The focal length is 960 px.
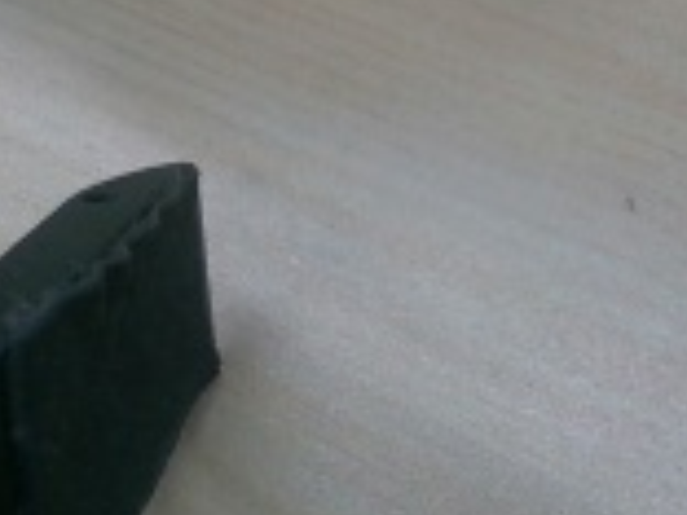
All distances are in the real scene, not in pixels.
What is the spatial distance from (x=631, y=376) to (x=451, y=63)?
0.04 m

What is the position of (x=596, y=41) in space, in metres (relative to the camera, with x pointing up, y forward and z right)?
(0.027, 0.116, 0.032)

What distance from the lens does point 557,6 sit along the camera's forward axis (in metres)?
0.12

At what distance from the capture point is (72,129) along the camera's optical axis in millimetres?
123

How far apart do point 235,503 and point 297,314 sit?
20 millimetres

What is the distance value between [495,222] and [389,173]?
0.01 meters

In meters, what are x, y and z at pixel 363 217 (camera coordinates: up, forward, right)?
(0.005, 0.113, 0.003)

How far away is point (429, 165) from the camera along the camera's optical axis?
4.48 inches

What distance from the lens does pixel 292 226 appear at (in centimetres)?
11.3

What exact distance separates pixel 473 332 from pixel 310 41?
44 millimetres

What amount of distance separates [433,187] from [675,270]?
2.9 cm

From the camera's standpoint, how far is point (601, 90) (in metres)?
0.11

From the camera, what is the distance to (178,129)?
12.1 cm

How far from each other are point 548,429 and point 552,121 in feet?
0.12

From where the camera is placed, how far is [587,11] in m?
0.12

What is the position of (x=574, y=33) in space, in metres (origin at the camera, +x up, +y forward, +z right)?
(0.029, 0.117, 0.029)

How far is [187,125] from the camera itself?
12.1 centimetres

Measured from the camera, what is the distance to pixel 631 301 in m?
0.10
